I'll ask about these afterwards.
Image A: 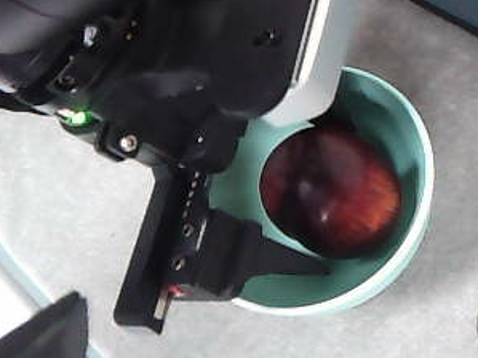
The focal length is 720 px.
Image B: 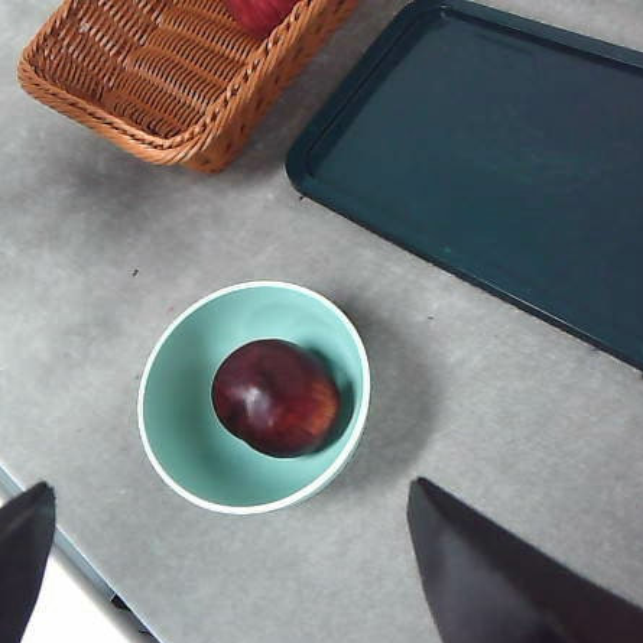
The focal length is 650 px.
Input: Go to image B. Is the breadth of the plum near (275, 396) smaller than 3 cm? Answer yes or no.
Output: no
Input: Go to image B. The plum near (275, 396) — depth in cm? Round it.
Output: 31
